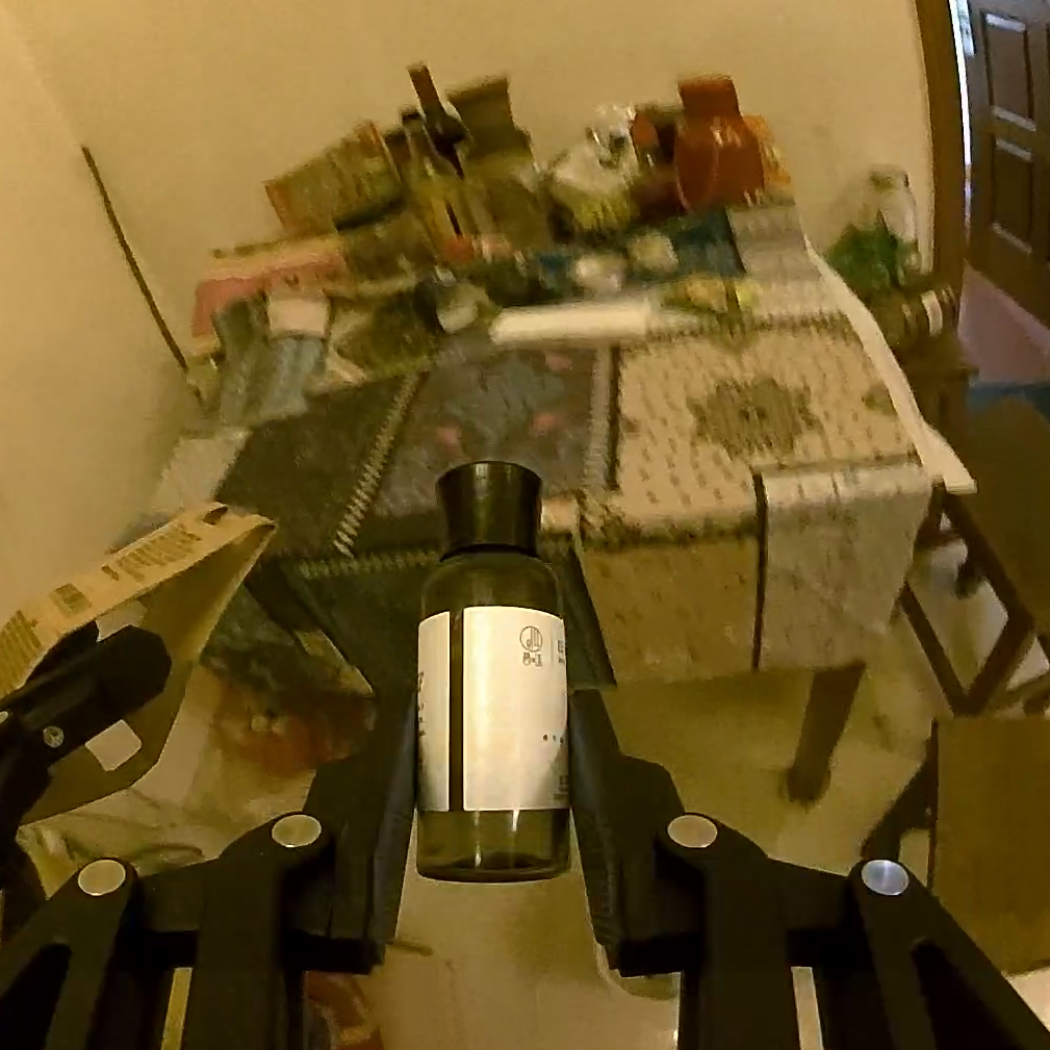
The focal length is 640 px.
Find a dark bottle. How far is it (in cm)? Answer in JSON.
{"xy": [492, 800], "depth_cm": 9.9}
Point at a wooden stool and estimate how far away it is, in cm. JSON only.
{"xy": [1019, 467], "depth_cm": 59.5}
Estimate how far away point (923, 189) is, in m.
0.737
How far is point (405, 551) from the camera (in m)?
0.478
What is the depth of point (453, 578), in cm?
11.6
